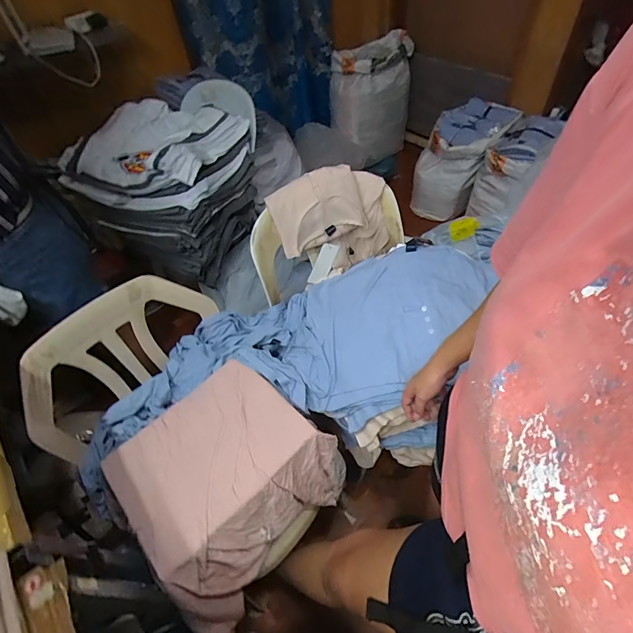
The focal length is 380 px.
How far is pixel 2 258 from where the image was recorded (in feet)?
2.56

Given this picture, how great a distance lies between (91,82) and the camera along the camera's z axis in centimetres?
134.8

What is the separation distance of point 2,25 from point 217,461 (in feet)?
4.48

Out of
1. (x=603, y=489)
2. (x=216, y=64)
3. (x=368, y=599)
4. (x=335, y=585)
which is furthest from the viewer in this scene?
(x=216, y=64)

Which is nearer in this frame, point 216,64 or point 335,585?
point 335,585

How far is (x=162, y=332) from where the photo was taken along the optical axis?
1.64m

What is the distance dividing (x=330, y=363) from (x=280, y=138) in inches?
53.04

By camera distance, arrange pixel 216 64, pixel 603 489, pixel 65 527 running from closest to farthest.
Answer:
pixel 603 489 < pixel 65 527 < pixel 216 64

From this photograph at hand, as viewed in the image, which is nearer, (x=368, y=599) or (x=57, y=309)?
(x=368, y=599)

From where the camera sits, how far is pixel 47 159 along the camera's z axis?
1.51 m

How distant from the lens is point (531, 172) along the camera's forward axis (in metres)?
1.08

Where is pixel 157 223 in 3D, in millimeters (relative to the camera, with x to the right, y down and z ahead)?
(-506, -297, 1221)

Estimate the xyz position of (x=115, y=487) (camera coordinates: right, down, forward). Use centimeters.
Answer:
(-36.3, 31.0, 69.1)

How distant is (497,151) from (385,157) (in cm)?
92.1

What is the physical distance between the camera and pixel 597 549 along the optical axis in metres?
0.17

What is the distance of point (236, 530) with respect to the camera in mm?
651

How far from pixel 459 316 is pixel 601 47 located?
1670 millimetres

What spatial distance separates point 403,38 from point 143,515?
7.927ft

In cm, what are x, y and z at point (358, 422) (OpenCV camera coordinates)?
(8.6, 21.4, 77.3)

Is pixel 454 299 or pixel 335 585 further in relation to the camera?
pixel 454 299

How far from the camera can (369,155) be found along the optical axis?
228.7 centimetres

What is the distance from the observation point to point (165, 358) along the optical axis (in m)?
0.89

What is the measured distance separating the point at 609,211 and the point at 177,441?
0.75 meters
